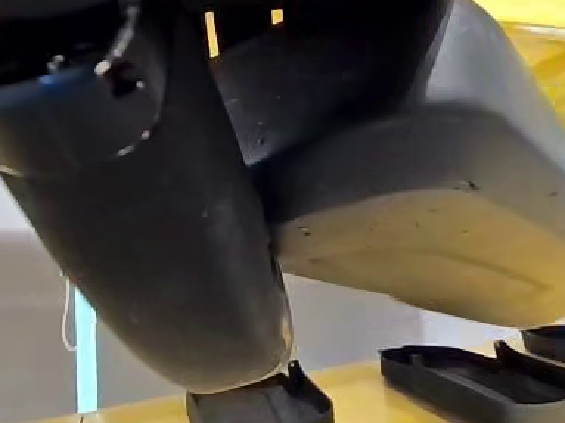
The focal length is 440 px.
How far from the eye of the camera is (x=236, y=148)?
7.1 centimetres

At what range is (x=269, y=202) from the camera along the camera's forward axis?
0.080 metres

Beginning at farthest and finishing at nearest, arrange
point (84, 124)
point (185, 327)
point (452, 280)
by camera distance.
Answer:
point (452, 280), point (185, 327), point (84, 124)

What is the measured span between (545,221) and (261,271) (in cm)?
5.7

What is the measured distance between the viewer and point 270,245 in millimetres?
81

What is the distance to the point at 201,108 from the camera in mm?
63

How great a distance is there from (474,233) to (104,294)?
0.224 ft

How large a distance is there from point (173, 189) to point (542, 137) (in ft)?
0.233

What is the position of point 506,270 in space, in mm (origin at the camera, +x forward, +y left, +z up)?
(101, -49, -12)

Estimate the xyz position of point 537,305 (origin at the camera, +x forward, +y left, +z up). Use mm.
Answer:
(117, -64, -23)

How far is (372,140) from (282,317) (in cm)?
3.6

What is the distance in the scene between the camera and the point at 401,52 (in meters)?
0.081

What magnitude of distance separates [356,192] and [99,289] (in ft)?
0.147

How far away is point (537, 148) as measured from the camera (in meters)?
0.085

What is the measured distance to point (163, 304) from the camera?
7.1cm

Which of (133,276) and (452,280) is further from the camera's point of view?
(452,280)

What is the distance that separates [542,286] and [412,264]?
3.7 cm

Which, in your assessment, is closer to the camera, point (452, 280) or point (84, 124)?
point (84, 124)

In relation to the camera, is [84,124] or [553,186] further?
[553,186]

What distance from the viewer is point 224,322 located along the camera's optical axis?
76 millimetres

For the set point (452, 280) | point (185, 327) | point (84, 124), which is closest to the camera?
point (84, 124)

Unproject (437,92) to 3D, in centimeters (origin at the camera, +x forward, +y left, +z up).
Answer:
(7.7, -2.7, 2.1)

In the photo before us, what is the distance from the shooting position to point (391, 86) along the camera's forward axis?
0.078 metres
